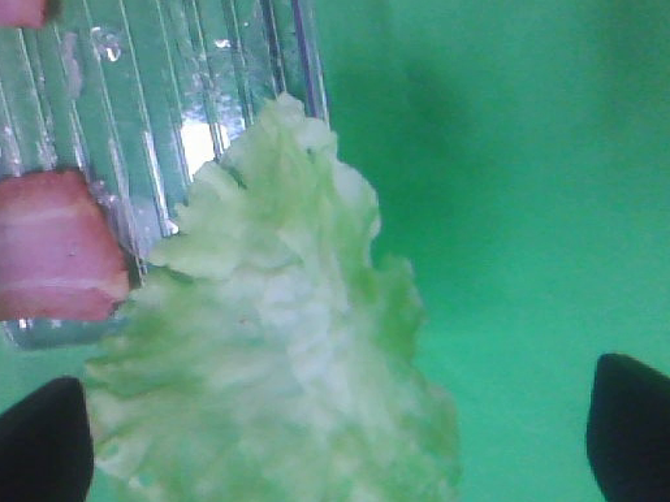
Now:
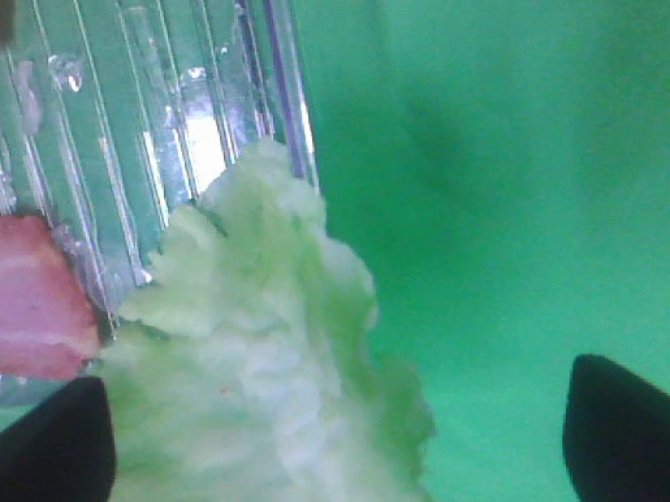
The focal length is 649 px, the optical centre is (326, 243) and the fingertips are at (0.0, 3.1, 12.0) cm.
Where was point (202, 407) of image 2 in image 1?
[223, 335]
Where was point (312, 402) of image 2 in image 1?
[323, 322]
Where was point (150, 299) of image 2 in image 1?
[176, 247]
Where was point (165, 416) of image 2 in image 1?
[190, 344]
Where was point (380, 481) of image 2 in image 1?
[380, 376]
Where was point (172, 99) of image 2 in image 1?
[199, 67]
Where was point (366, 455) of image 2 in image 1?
[368, 356]
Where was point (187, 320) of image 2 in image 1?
[209, 264]
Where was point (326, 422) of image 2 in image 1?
[334, 335]
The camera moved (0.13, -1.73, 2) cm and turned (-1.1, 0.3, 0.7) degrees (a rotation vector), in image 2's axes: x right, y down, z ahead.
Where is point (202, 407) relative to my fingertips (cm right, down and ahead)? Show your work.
Same point in image 1: (223, 335)
Lens distortion: small
Without the rotation = (223, 335) rotated by (1.1, -0.3, -0.7) degrees = (221, 324)
Disparity in y = 324 - 407 = -83 px
Pixels from centre = 324 - 243 = 81 px
Depth = (focal length · move down - pixels from centre · move ahead) / disparity = (649 · (-1.73) - 81 · 2) / (-83) = (-1122.77 - 162) / (-83) = -1284.77 / (-83) = 15.5 cm
Right of the camera = (x - centre x) · depth / focal length = (202 - 326) · 15.5 / 649 = -3.0 cm
Down from the camera = (y - centre y) · depth / focal length = (407 - 243) · 15.5 / 649 = 3.9 cm
From the fingertips = (right, down, depth) - fingertips = (-3.0, 3.9, 15.5) - (0.0, 3.1, 12.0) = (-3.0, 0.8, 3.5) cm
Between the fingers? no
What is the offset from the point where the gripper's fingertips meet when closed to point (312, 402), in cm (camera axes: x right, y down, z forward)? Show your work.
Same point in image 1: (323, 322)
Lens distortion: small
Without the rotation = (323, 322) rotated by (1.1, -0.3, -0.7) degrees = (320, 309)
Disparity in y = 309 - 402 = -93 px
Pixels from centre = 309 - 243 = 66 px
Depth = (focal length · move down - pixels from centre · move ahead) / disparity = (649 · (-1.73) - 66 · 2) / (-93) = (-1122.77 - 132) / (-93) = -1254.77 / (-93) = 13.5 cm
Right of the camera = (x - centre x) · depth / focal length = (312 - 326) · 13.5 / 649 = -0.3 cm
Down from the camera = (y - centre y) · depth / focal length = (402 - 243) · 13.5 / 649 = 3.3 cm
From the fingertips = (right, down, depth) - fingertips = (-0.3, 3.3, 13.5) - (0.0, 3.1, 12.0) = (-0.3, 0.2, 1.5) cm
Between the fingers? maybe
